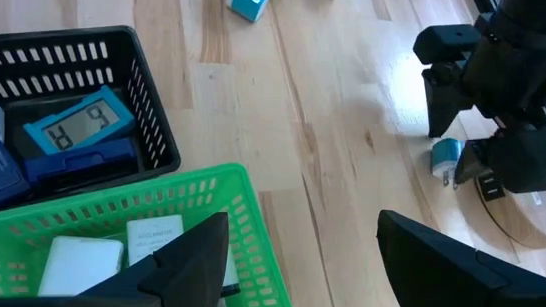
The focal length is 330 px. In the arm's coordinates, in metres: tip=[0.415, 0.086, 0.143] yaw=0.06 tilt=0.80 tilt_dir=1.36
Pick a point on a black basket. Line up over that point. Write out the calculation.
Black basket: pixel (61, 51)
Spot straight below the gripper: (245, 270)
Gap right in the picture ≈ -0.136 m
Gap up in the picture ≈ 0.132 m
Picture right, in the arm's axes = (cos(yaw), sin(yaw)) = (cos(0.06), sin(0.06)) = (0.998, 0.060)
Picture up, in the arm's axes = (-sin(yaw), cos(yaw)) = (-0.060, 0.998)
Move = gap right * picture right + gap up * picture up = -0.136 * (0.998, 0.060) + 0.132 * (-0.060, 0.998) = (-0.144, 0.124) m
Goal = tip + move = (0.415, 0.086) + (-0.144, 0.124) = (0.271, 0.210) m
Length of the move = sqrt((-0.144)^2 + 0.124^2) = 0.190 m
Already lined up (within 0.02 m)? 0.190 >= 0.02, so no
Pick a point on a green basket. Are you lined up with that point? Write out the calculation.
Green basket: pixel (132, 212)
Spot straight below the gripper: (245, 270)
Gap right in the picture ≈ -0.076 m
Gap up in the picture ≈ 0.032 m
Picture right, in the arm's axes = (cos(yaw), sin(yaw)) = (cos(0.06), sin(0.06)) = (0.998, 0.060)
Picture up, in the arm's axes = (-sin(yaw), cos(yaw)) = (-0.060, 0.998)
Move = gap right * picture right + gap up * picture up = -0.076 * (0.998, 0.060) + 0.032 * (-0.060, 0.998) = (-0.078, 0.027) m
Goal = tip + move = (0.415, 0.086) + (-0.078, 0.027) = (0.337, 0.113) m
Length of the move = sqrt((-0.078)^2 + 0.027^2) = 0.083 m
Lined up (within 0.02 m)? 0.083 >= 0.02, so no
